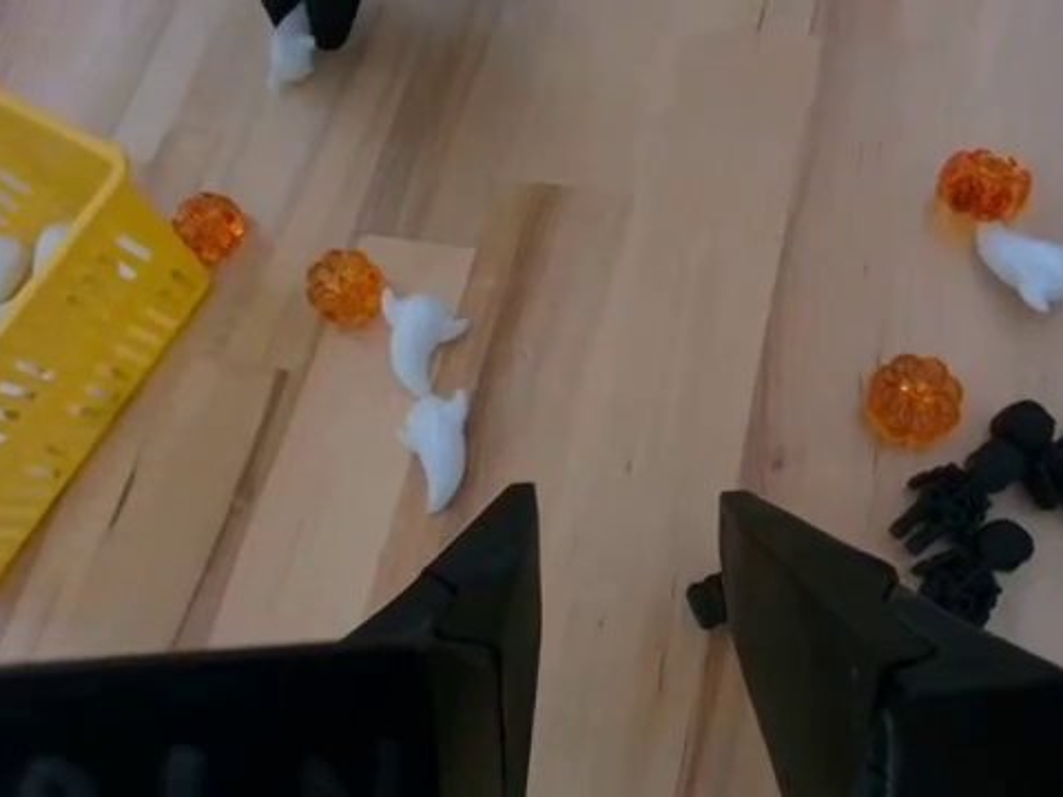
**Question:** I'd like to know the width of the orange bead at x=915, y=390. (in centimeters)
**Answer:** 2.2 cm

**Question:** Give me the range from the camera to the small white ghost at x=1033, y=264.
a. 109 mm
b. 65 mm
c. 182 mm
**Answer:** c.

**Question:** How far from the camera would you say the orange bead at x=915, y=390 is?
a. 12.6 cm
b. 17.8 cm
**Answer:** b.

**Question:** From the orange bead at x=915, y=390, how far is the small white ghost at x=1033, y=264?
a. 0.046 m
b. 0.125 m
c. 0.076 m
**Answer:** a.

